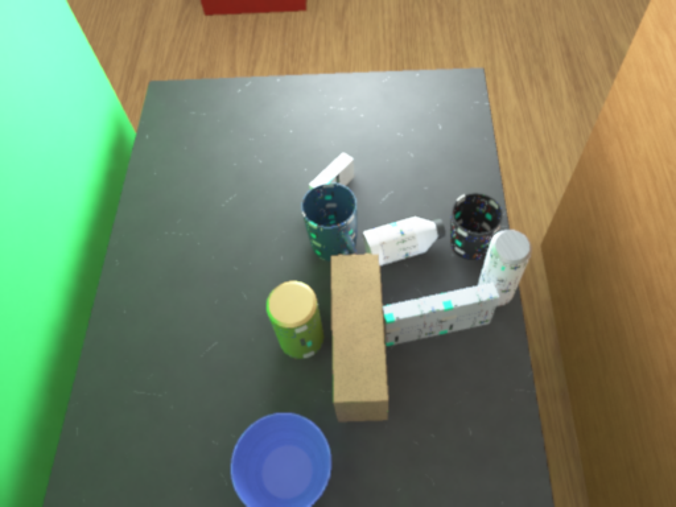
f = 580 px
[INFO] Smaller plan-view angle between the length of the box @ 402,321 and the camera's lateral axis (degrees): 12 deg
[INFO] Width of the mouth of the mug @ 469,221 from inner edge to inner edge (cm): 7 centimeters
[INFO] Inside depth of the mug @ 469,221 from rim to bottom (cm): 8 centimeters
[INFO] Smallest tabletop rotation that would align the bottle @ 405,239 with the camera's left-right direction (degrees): 17 deg
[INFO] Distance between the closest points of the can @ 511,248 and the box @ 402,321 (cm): 1 centimeter
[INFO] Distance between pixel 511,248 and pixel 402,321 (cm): 17 centimeters
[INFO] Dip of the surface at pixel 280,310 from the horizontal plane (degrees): 1 deg
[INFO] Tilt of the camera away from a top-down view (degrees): 31 deg
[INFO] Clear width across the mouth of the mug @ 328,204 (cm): 8 centimeters
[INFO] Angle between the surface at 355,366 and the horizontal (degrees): 0 deg
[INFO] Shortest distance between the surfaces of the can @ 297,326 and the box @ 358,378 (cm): 2 centimeters
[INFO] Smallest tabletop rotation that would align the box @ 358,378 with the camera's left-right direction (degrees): 89 deg
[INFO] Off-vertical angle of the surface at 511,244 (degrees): 90 deg
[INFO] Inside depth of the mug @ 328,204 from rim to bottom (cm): 10 centimeters
